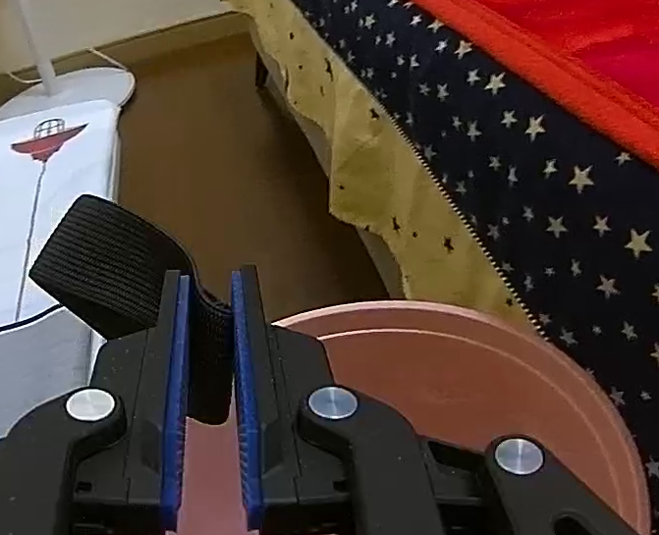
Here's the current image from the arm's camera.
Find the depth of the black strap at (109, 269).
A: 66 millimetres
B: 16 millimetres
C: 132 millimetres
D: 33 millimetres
C
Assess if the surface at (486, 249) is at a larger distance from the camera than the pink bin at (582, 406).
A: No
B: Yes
B
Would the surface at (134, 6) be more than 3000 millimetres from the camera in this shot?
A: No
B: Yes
A
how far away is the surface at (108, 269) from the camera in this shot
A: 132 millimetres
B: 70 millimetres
A
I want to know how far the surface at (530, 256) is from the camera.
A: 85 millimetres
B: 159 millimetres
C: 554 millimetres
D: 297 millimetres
D
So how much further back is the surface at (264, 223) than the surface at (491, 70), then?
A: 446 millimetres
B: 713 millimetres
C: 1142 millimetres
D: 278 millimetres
B
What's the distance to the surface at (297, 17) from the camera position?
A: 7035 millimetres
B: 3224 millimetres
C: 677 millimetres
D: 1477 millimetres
C
